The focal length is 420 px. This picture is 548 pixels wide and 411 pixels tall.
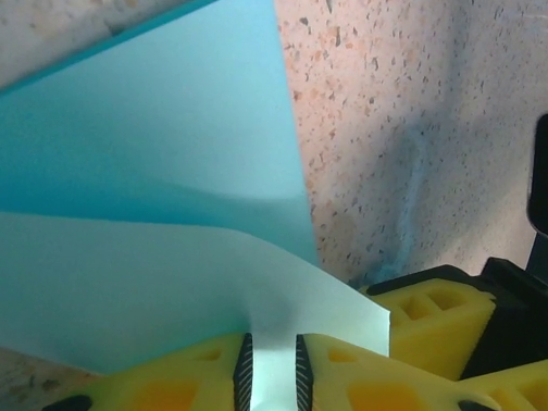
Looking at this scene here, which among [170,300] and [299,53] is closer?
[170,300]

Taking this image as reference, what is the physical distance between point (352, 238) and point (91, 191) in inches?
3.83

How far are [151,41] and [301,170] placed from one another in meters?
0.051

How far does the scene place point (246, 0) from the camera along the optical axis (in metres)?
0.078

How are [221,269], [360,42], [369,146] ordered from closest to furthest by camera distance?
[221,269] < [360,42] < [369,146]

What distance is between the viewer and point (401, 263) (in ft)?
0.613

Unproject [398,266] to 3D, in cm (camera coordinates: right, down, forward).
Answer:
(5.4, 2.7, 18.5)

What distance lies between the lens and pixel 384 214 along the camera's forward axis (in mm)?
158

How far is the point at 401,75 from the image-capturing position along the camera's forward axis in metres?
0.137

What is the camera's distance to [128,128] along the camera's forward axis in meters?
0.065

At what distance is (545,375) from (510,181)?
0.253m

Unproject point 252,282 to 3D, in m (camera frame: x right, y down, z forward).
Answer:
(-0.004, 0.016, 0.088)

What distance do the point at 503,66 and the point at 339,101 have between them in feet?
0.533

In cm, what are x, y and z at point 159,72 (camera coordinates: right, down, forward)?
(-1.8, -2.1, 6.6)

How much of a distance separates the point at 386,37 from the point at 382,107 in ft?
0.068

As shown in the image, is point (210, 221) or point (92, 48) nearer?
point (92, 48)

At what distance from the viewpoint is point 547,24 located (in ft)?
0.910

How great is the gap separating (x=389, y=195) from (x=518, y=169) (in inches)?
9.26

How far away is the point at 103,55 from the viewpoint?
60 mm

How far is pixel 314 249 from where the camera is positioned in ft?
0.398

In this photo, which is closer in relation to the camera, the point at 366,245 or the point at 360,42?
the point at 360,42

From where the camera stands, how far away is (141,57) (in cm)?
6.4

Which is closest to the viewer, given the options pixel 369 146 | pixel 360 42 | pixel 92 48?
pixel 92 48
